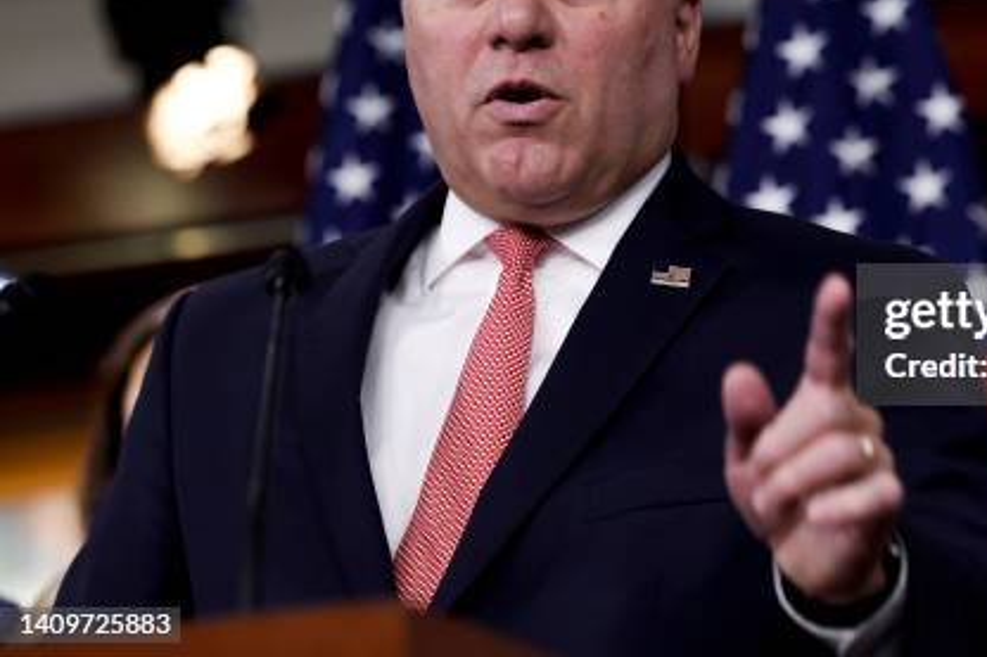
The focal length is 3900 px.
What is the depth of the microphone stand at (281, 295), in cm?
270.7
